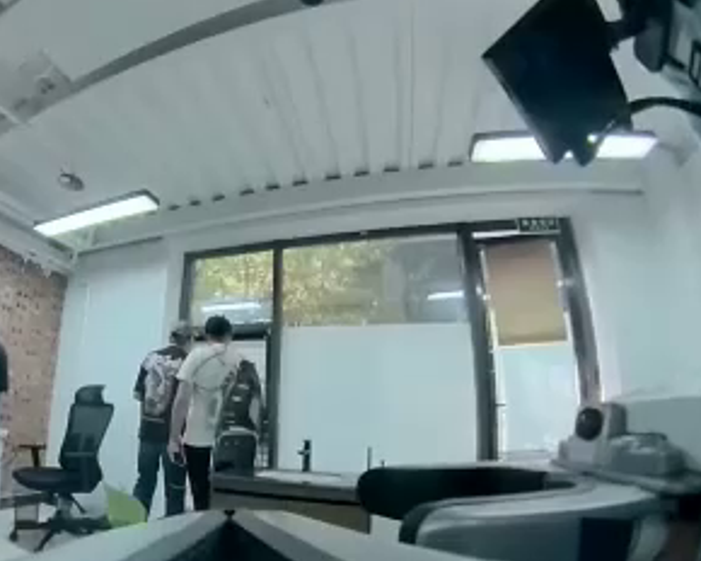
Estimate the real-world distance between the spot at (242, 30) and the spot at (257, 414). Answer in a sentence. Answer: The distance of the spot at (242, 30) from the spot at (257, 414) is about 1.97 m.
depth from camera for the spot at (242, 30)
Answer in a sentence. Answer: Relative to the camera, the spot at (242, 30) sits at a depth of 1.51 m.
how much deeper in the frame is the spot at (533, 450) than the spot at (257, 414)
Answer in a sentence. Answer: The difference in camera distance, the spot at (533, 450) minus the spot at (257, 414), is 0.68 m.
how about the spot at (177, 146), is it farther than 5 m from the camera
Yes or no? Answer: no
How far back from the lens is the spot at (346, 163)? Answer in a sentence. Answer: Along the camera's viewing axis, the spot at (346, 163) is 2.86 m out.
